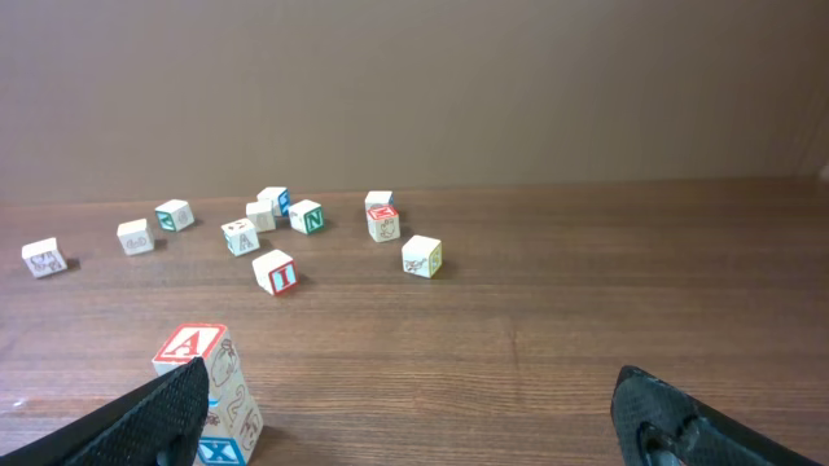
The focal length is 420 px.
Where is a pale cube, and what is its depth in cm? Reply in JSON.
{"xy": [424, 247], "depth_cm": 42.1}
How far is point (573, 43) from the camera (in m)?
0.52
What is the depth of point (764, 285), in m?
0.39
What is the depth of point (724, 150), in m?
0.58
